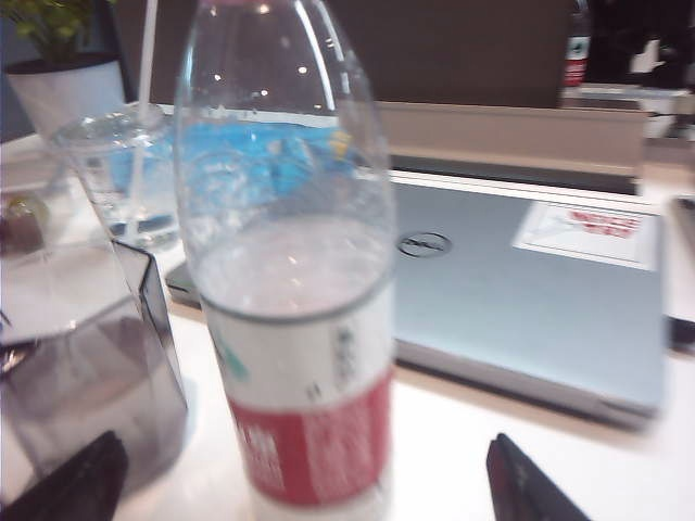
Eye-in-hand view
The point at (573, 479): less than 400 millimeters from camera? Yes
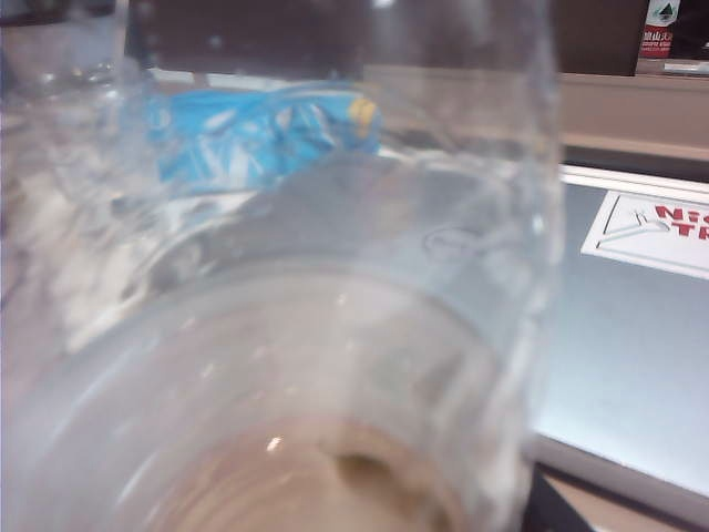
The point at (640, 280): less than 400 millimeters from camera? Yes
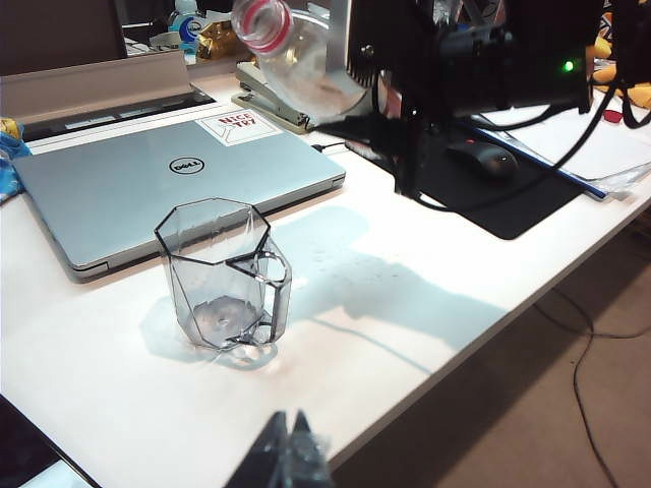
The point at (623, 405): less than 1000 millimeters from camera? No
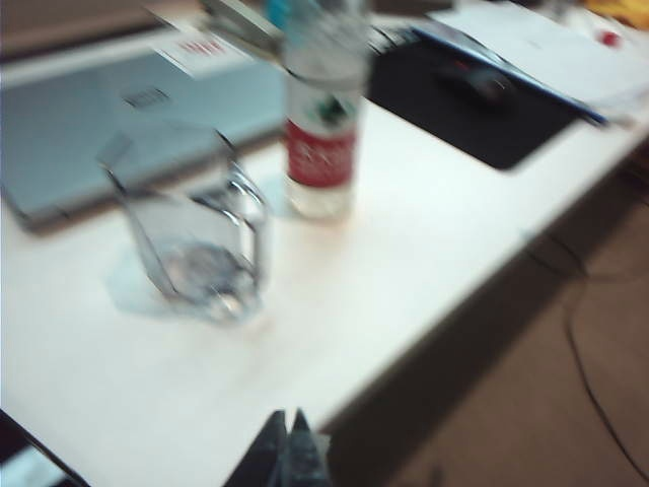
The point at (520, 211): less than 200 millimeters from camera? No
